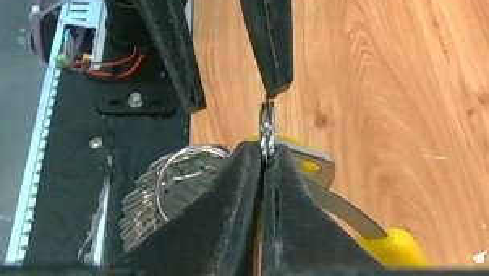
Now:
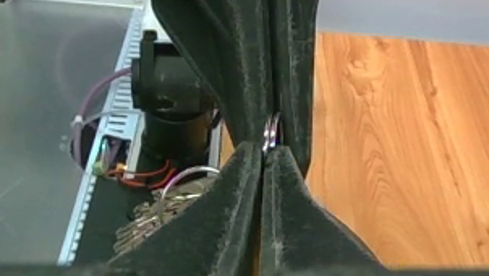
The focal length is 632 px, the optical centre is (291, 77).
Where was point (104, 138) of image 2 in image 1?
[66, 28]
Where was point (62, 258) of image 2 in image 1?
[31, 157]
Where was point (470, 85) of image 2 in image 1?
out of view
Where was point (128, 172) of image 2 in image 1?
[94, 63]
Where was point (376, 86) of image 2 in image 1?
out of view
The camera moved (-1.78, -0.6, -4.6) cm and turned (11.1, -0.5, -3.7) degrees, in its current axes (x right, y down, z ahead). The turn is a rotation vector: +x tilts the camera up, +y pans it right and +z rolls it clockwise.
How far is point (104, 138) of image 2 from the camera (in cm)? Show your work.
Match in image 1: (66, 28)
Lens distortion: small
Without the rotation = (66, 28) rotated by (-11.1, 0.5, 3.7) degrees = (72, 136)
Shift in x = 72 - 104 = -32 px
Pixels from centre = 72 - 291 = -219 px
Depth = (focal length * move right - pixels from centre * move ahead) / shift = (632 * (-1.78) - (-219) * (-4.6)) / (-32) = (-1124.96 - 1007.4) / (-32) = -2132.36 / (-32) = 66.6 cm
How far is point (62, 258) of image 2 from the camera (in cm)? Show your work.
Match in image 1: (31, 157)
Lens distortion: small
Without the rotation = (31, 157) rotated by (-11.1, 0.5, 3.7) degrees = (18, 268)
Shift in x = 18 - 62 = -44 px
Pixels from centre = 18 - 291 = -273 px
Depth = (focal length * move right - pixels from centre * move ahead) / shift = (632 * (-1.78) - (-273) * (-4.6)) / (-44) = (-1124.96 - 1255.8) / (-44) = -2380.76 / (-44) = 54.1 cm
